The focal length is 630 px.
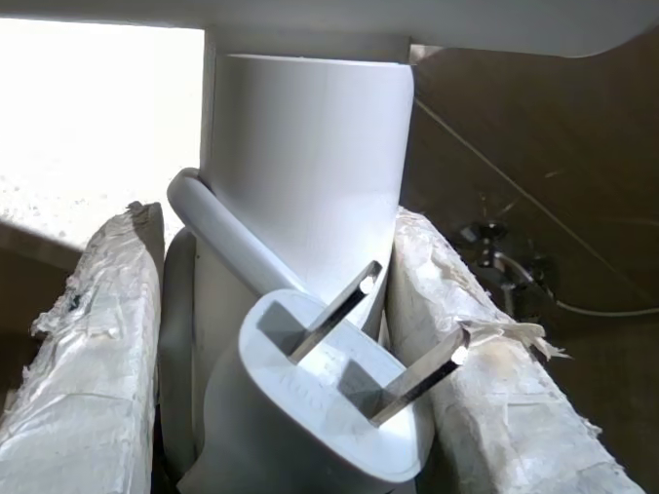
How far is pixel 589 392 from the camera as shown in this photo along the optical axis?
129.1cm

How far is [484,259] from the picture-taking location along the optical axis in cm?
89.9

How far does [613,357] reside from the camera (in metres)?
1.284

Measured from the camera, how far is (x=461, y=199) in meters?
0.848
